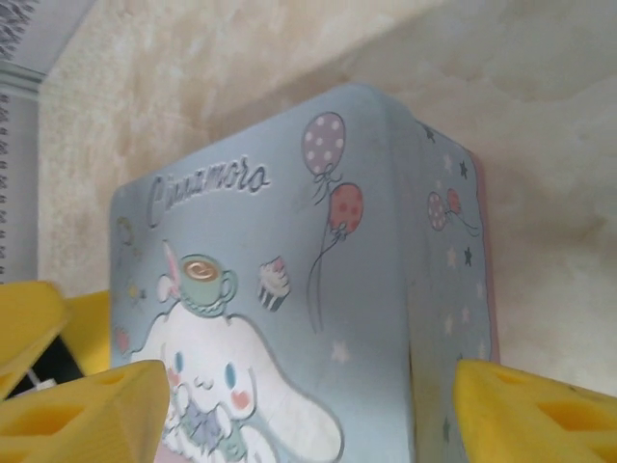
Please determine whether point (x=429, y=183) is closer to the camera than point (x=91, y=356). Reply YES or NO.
YES

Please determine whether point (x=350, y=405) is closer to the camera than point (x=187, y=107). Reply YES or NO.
YES

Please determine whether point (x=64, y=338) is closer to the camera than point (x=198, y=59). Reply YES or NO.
YES

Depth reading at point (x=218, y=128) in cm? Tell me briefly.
Relative to the camera, point (x=218, y=128) sits at a depth of 27.1 centimetres.

